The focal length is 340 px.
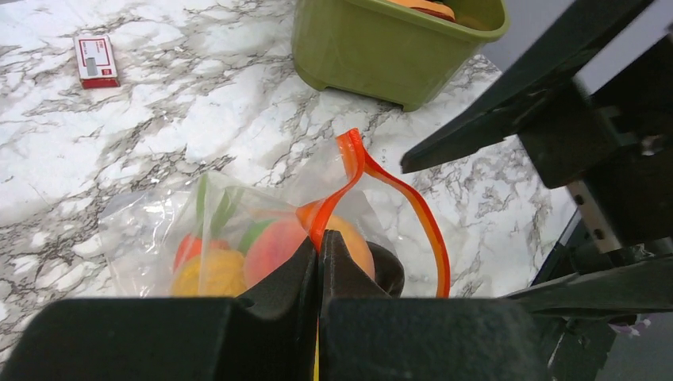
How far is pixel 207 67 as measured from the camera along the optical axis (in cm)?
46.7

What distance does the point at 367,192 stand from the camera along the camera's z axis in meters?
0.454

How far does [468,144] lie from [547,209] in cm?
45.3

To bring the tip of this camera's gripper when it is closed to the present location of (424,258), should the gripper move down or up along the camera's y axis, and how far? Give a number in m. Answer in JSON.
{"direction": "down", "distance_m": 0.062}

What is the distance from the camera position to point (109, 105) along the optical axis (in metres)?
0.398

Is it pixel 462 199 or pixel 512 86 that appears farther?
pixel 462 199

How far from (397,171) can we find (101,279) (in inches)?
14.34

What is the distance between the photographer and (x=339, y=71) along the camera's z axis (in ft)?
1.527

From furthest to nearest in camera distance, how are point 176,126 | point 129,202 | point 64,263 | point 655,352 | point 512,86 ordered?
point 655,352 → point 176,126 → point 129,202 → point 64,263 → point 512,86

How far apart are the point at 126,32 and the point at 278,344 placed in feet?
1.784

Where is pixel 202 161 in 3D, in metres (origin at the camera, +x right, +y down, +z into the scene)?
(-0.161, -0.039, 0.403)

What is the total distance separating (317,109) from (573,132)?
0.366m

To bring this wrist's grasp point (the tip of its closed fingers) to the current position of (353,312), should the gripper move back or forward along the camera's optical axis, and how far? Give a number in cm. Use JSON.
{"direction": "back", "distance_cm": 11.6}

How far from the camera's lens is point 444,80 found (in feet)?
1.572

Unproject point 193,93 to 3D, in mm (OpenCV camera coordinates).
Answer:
(-189, -131, 441)

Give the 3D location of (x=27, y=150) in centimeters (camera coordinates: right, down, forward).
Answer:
(-32.0, -4.5, 34.9)

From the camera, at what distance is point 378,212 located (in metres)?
0.446

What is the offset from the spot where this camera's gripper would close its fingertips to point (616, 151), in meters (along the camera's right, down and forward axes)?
(0.134, -0.038, 0.006)

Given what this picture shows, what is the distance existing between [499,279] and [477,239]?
0.059 m

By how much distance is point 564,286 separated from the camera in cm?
13.9

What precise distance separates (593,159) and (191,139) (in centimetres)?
39.1

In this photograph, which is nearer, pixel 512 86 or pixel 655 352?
pixel 512 86

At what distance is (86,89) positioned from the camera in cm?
39.8

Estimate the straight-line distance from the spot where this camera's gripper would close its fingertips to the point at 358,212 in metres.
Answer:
0.284

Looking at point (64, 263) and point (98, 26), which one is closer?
point (64, 263)

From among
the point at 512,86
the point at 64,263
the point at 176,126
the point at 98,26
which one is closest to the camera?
the point at 512,86

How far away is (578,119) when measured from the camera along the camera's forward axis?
16.6cm
